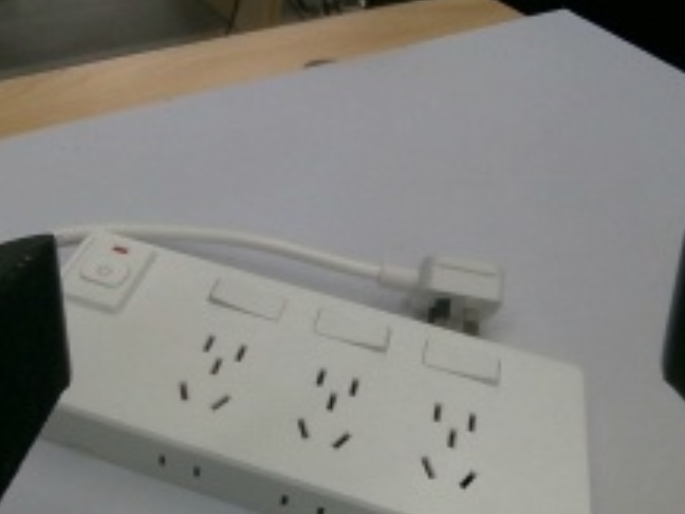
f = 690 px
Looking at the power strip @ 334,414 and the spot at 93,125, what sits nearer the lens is the power strip @ 334,414.
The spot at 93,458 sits 0.244 metres from the camera.
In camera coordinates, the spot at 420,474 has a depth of 0.236 metres.
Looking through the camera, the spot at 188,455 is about 0.230 metres away.
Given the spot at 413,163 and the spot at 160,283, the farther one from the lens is the spot at 413,163.
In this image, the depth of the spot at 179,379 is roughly 0.246 metres.
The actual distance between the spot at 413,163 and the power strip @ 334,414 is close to 0.204 metres.
